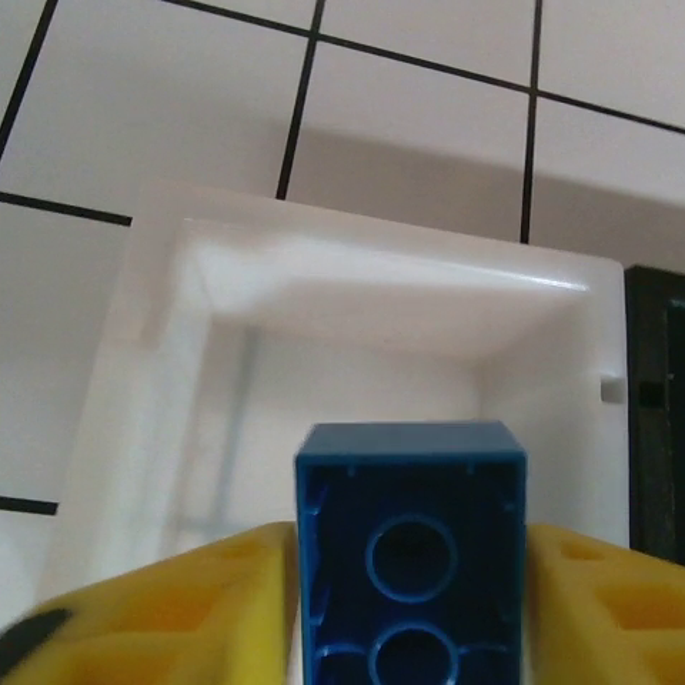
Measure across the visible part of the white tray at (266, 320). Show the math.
Actual size ≈ 12.2 cm
Opposite edges: (88, 391), (624, 378)
Size in pixels = √((624 - 88)² + (391 - 378)²) = 536 px
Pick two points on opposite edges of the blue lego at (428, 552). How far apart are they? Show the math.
Actual size ≈ 3.2 cm
Opposite edges: (300, 552), (524, 552)
Size in pixels = 524 - 300 = 224 px
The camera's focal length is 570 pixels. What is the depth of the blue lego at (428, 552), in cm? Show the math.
Depth = focal length × actual size / size in pixels = 570 × 3.2 / 224 = 8.1 cm
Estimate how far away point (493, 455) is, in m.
0.082
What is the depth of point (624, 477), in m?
0.132
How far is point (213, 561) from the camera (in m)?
0.076
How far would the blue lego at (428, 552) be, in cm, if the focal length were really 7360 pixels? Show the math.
Depth = focal length × actual size / size in pixels = 7360 × 3.2 / 224 = 105.1 cm
